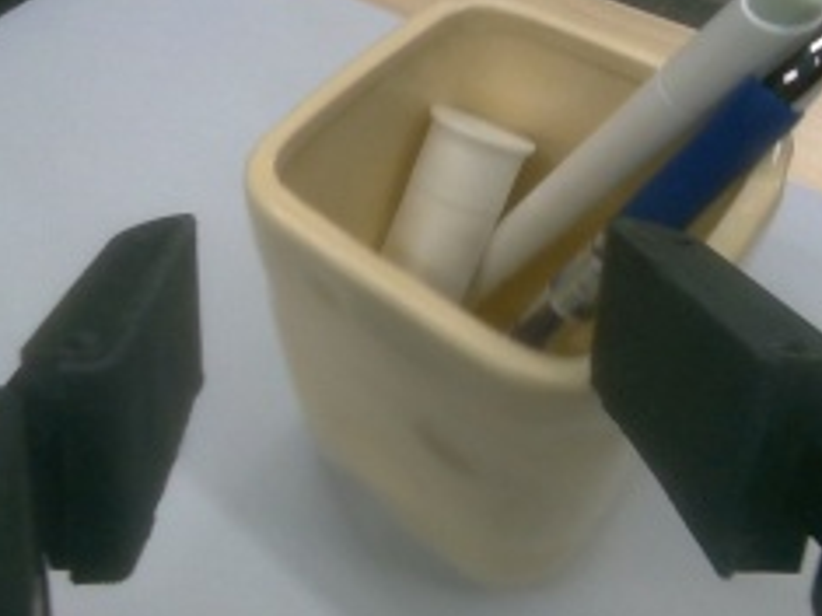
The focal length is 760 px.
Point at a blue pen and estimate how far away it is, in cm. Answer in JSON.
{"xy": [757, 113], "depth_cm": 13.4}
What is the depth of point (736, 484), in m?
0.07
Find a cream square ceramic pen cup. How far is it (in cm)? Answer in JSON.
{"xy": [459, 418], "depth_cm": 13.1}
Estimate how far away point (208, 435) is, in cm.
23.2
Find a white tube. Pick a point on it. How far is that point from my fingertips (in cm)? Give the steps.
Where the fingertips would meet: pixel (390, 275), depth ≈ 11.2 cm
White tube: pixel (473, 155), depth ≈ 17.4 cm
Forward = object depth − fingertip depth = 17.4 − 11.2 = 6.2 cm
Right of the fingertips ≈ 2.4 cm
Down from the fingertips ≈ -2.3 cm
Distance = √(forward² + right² + down²) = √(6.2² + 2.4² + (-2.3)²) = 7.0 cm
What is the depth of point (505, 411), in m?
0.12
